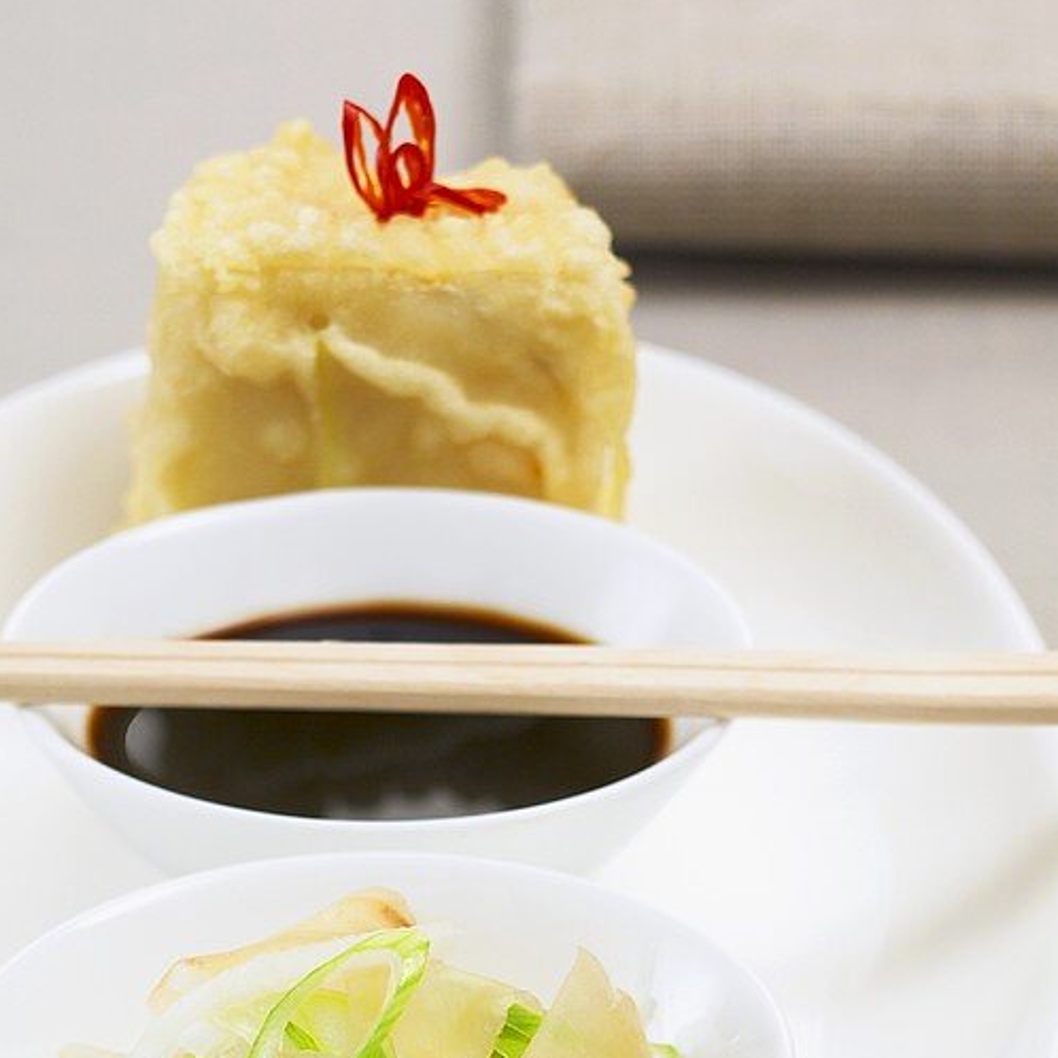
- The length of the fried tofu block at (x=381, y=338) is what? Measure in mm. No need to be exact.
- 59 mm
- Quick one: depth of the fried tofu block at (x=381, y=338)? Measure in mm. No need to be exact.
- 422 mm
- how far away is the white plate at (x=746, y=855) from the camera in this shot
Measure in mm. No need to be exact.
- 424 mm
